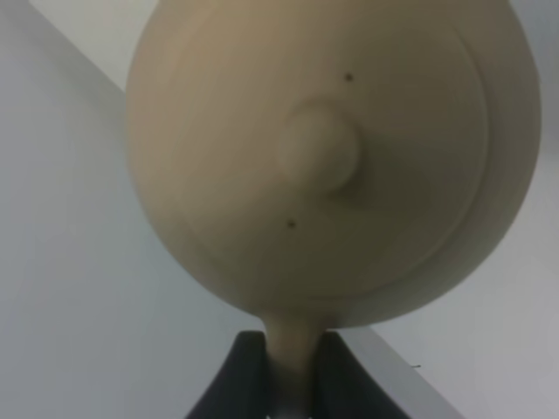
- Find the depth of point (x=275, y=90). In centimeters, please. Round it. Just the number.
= 9
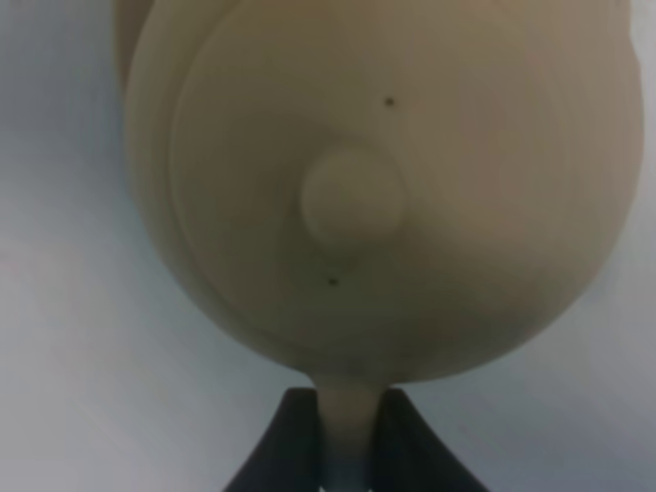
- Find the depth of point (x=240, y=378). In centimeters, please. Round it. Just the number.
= 19
